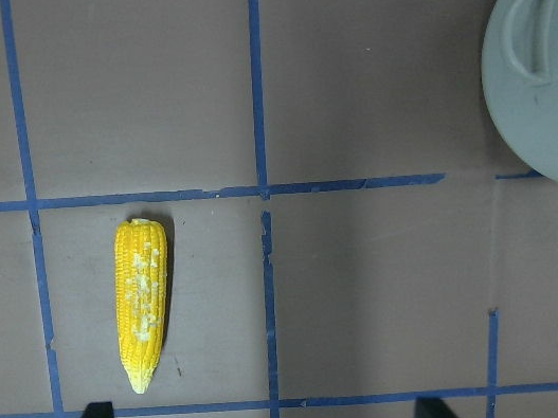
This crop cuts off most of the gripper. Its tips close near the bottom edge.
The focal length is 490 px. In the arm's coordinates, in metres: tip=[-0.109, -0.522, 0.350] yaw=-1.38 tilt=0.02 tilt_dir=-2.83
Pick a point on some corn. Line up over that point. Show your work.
Corn: at (142, 297)
Spot straight below the gripper: (235, 246)
Offset right in the picture ≈ -0.092 m
Offset up in the picture ≈ -0.041 m
Picture right, in the arm's axes = (cos(yaw), sin(yaw)) = (cos(-1.38), sin(-1.38)) = (0.190, -0.982)
Picture up, in the arm's axes = (-sin(yaw), cos(yaw)) = (0.982, 0.190)
Move = offset right × picture right + offset up × picture up = -0.092 × (0.190, -0.982) + (-0.041) × (0.982, 0.190) = (-0.058, 0.083) m
New position = tip + move = (-0.109, -0.522) + (-0.058, 0.083) = (-0.167, -0.439) m
Length of the move = √((-0.058)² + 0.083²) = 0.101 m
Lined up before the move (within 0.02 m)? 0.101 ≥ 0.02, so no
